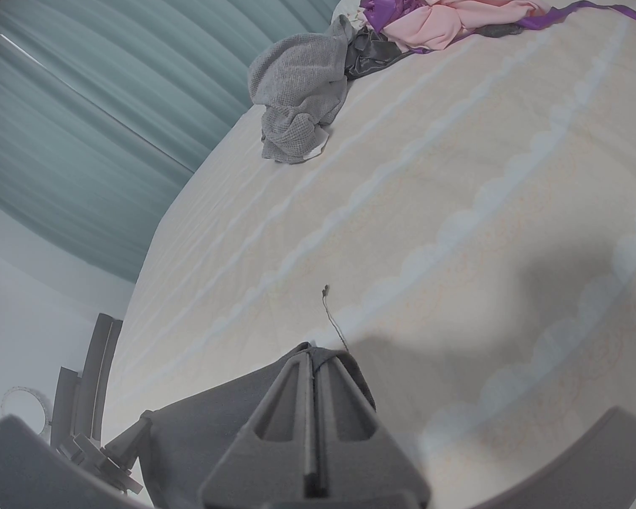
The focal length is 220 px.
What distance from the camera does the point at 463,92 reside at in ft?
0.463

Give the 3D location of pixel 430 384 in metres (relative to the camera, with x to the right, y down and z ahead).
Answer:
(0.053, 0.061, 0.088)

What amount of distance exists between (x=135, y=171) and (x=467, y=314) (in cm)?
190.3

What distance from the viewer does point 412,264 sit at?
0.395 feet

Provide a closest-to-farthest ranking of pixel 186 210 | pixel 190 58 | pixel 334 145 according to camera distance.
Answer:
pixel 334 145, pixel 186 210, pixel 190 58

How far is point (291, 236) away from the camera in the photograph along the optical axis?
0.205 meters

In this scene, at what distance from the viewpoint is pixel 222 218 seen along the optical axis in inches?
14.07

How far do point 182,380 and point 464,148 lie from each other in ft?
1.207

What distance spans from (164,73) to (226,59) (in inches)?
15.51

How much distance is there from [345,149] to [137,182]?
1796 mm

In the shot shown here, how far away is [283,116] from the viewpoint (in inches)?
9.04

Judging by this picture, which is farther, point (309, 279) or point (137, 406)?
point (137, 406)

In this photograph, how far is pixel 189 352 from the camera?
0.240m

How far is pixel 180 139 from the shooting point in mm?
1185

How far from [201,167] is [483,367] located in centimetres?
124.1

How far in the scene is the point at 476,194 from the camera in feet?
0.360

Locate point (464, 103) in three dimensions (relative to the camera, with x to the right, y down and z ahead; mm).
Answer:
(123, -123, 137)

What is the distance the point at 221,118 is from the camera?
117.6 cm

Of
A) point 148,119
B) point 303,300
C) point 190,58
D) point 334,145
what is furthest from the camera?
point 148,119

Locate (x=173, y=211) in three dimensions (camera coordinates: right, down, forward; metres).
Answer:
(-0.726, -0.213, 0.958)

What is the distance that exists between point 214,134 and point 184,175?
1.276ft

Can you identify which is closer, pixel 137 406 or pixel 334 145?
pixel 334 145

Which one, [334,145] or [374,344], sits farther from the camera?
[334,145]
